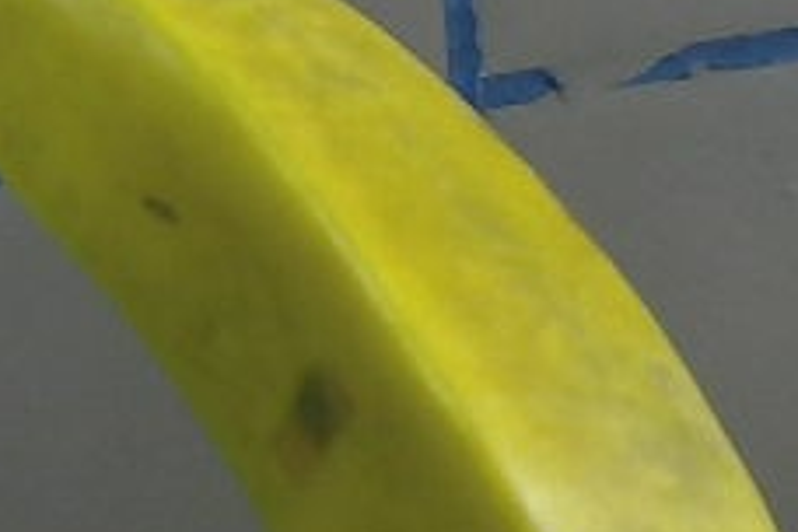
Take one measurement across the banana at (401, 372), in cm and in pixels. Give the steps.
Real size ≈ 3.5 cm
Edges: (236, 470), (601, 255)
Size in the image = sqrt((601 - 236)^2 + (470 - 255)^2) = 424 px
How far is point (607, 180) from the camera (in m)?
0.42
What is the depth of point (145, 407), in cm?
41.7
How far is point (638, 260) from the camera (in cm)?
40.6
